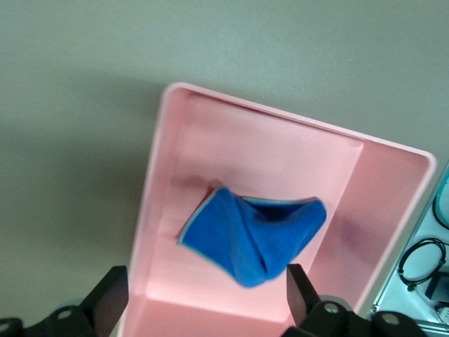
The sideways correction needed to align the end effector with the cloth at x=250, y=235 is thirty-seven millimetres to the right.
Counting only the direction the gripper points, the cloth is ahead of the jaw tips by one hundred sixteen millimetres.
